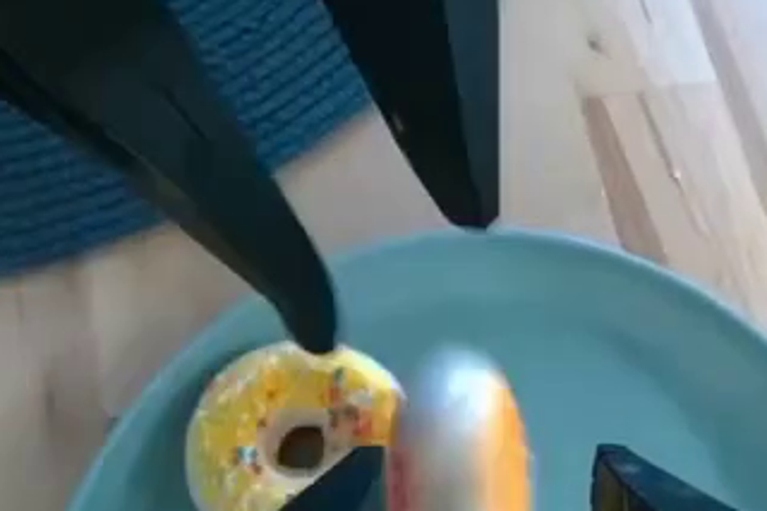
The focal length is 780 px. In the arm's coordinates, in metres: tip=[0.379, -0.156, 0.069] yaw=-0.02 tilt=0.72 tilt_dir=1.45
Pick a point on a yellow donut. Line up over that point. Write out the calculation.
Yellow donut: pixel (296, 404)
Going straight down, the gripper lands at: (479, 495)
Offset right in the picture ≈ -0.034 m
Offset up in the picture ≈ 0.026 m
Picture right, in the arm's axes = (cos(yaw), sin(yaw)) = (cos(-0.02), sin(-0.02)) = (1.000, -0.020)
Picture up, in the arm's axes = (-sin(yaw), cos(yaw)) = (0.020, 1.000)
Move = offset right * picture right + offset up * picture up = -0.034 * (1.000, -0.020) + 0.026 * (0.020, 1.000) = (-0.033, 0.027) m
Target = tip + move = (0.379, -0.156) + (-0.033, 0.027) = (0.346, -0.129) m
Distance to move = sqrt((-0.033)^2 + 0.027^2) = 0.043 m
Lined up before moving (within 0.02 m)? 0.043 >= 0.02, so no
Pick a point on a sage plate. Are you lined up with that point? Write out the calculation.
Sage plate: pixel (636, 363)
Going straight down, the gripper lands at: (479, 495)
Offset right in the picture ≈ 0.049 m
Offset up in the picture ≈ 0.043 m
Picture right, in the arm's axes = (cos(yaw), sin(yaw)) = (cos(-0.02), sin(-0.02)) = (1.000, -0.020)
Picture up, in the arm's axes = (-sin(yaw), cos(yaw)) = (0.020, 1.000)
Move = offset right * picture right + offset up * picture up = 0.049 * (1.000, -0.020) + 0.043 * (0.020, 1.000) = (0.050, 0.042) m
Target = tip + move = (0.379, -0.156) + (0.050, 0.042) = (0.429, -0.114) m
Distance to move = sqrt(0.050^2 + 0.042^2) = 0.065 m
Lined up (within 0.02 m)? 0.065 >= 0.02, so no
